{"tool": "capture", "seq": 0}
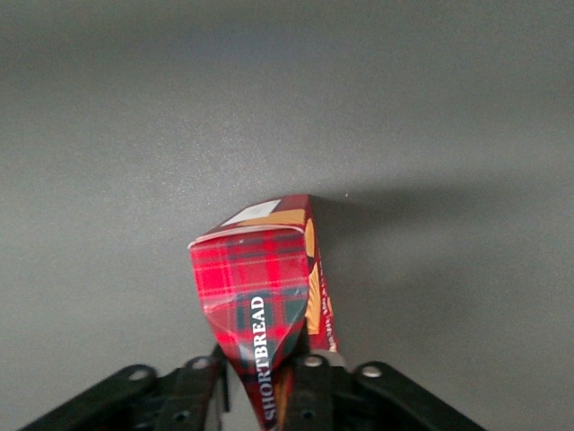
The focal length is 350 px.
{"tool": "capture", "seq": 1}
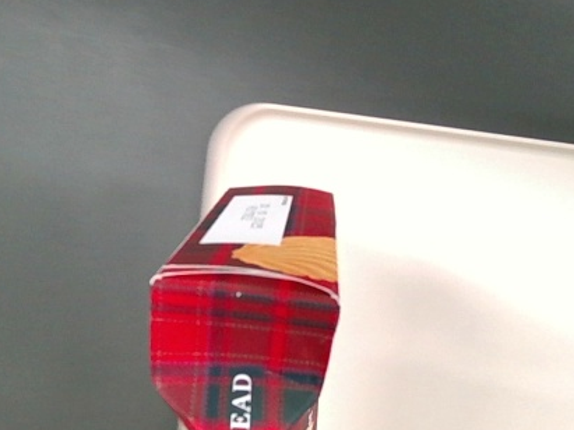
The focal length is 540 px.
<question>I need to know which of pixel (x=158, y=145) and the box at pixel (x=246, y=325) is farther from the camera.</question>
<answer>Pixel (x=158, y=145)</answer>
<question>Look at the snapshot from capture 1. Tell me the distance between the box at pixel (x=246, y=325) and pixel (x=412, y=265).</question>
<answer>10.6 inches</answer>
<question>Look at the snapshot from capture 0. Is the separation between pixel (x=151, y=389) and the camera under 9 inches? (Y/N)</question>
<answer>Y</answer>
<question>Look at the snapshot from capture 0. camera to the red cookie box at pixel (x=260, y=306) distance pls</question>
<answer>4.6 inches</answer>
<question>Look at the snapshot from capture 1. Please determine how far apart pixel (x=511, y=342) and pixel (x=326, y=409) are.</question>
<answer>5.4 inches</answer>
